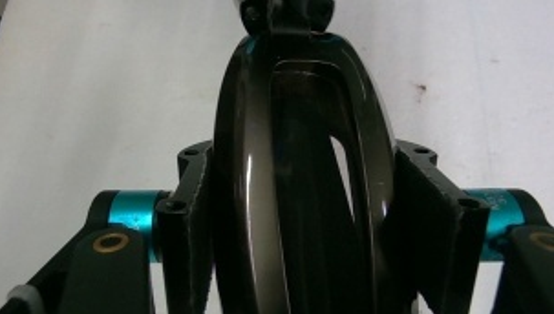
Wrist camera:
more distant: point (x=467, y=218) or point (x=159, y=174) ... point (x=159, y=174)
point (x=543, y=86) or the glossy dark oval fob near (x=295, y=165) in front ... the glossy dark oval fob near (x=295, y=165)
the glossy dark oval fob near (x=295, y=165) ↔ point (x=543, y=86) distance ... 9.8 inches
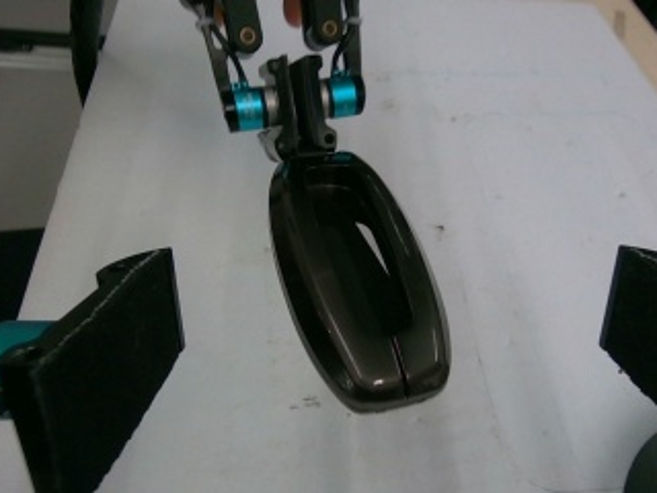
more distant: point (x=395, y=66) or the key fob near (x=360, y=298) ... point (x=395, y=66)
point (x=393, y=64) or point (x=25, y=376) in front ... point (x=25, y=376)
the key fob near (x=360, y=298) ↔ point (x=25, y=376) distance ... 3.0 inches
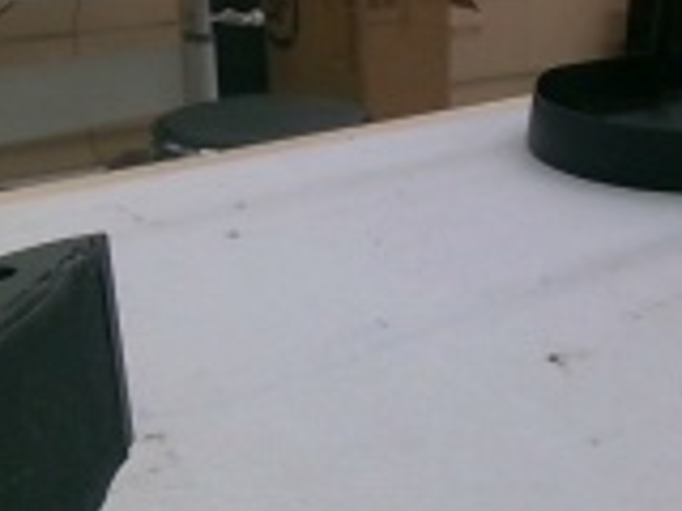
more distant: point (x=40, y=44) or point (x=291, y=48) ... point (x=291, y=48)
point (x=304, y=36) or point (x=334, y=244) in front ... point (x=334, y=244)
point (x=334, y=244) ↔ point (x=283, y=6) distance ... 92.2 inches
